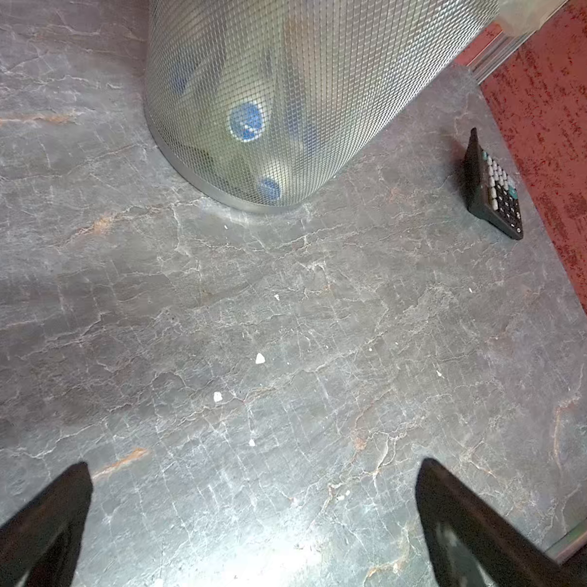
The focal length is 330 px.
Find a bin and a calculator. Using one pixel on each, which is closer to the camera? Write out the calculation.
Bin: at (295, 76), depth ~ 20.7 cm
Calculator: at (493, 187), depth ~ 50.2 cm
Compare the depths: 20.7 < 50.2
Closer to the camera: bin
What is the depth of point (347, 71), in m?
0.20
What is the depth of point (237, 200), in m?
0.32
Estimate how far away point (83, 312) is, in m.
0.24
